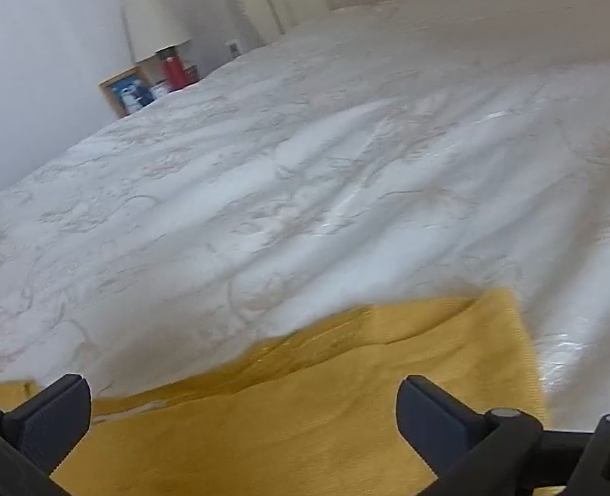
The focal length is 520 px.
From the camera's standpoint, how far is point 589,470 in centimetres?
6.9

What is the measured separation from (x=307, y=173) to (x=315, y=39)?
0.546m

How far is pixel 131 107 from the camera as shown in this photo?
62.26 inches

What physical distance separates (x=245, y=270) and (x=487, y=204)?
0.178 meters

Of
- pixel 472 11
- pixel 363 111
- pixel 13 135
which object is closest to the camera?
pixel 363 111

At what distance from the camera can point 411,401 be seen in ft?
0.401

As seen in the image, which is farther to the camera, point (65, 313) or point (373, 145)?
point (373, 145)

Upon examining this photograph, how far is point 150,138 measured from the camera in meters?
0.783

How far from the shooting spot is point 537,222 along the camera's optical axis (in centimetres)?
31.4

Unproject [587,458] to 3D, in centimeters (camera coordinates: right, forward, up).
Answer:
(4.8, 7.3, -3.4)

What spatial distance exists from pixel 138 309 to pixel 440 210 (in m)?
0.230

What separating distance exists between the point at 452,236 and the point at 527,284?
70mm

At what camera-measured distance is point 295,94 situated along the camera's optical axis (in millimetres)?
712

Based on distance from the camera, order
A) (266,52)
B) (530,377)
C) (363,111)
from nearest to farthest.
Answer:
(530,377), (363,111), (266,52)

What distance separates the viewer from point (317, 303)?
12.63 inches

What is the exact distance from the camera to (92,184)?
0.683 m

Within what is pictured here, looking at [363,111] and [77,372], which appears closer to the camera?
[77,372]

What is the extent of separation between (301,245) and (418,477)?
21.6 centimetres

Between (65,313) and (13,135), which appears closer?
(65,313)

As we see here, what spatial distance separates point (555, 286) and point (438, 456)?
192 millimetres

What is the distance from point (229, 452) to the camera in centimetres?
23.3

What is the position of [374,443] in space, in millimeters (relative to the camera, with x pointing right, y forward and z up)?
(31, 212, -83)

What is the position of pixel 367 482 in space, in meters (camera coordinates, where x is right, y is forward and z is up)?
(0.027, 0.196, -0.094)
